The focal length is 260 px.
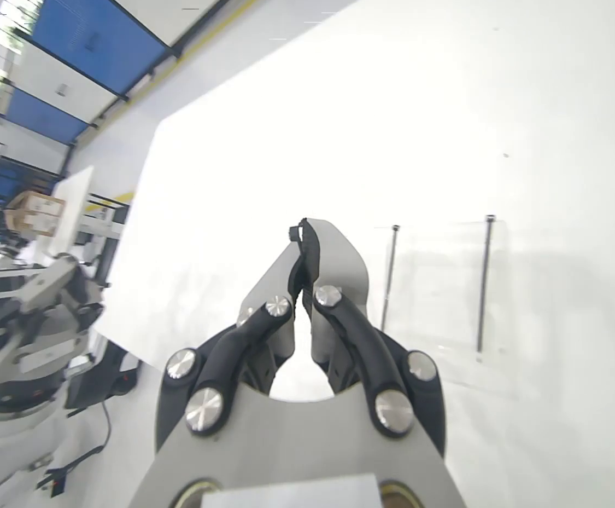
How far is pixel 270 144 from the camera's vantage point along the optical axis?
37.7 cm

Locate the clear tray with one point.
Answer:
[446,305]

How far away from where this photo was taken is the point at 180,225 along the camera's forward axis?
1.583 ft

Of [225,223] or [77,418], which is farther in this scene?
[77,418]

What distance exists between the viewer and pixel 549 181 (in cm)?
18.4

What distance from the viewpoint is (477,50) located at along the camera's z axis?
0.754 feet

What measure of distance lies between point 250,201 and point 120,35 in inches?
126.93

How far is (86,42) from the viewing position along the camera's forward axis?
229.7 centimetres

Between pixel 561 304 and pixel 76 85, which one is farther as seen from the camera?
pixel 76 85

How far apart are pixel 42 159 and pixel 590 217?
5706 millimetres

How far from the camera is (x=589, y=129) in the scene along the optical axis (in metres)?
0.176

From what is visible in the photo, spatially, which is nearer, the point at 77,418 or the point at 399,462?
the point at 399,462

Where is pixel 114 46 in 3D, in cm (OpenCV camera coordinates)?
(-191.9, -207.1, 233.3)

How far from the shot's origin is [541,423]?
16.2cm

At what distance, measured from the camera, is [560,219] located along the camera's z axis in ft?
0.579

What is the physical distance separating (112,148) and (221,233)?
12.035 ft

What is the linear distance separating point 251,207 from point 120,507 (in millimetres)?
2438

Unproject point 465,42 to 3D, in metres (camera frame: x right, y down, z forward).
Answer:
(0.162, -0.215, 0.238)
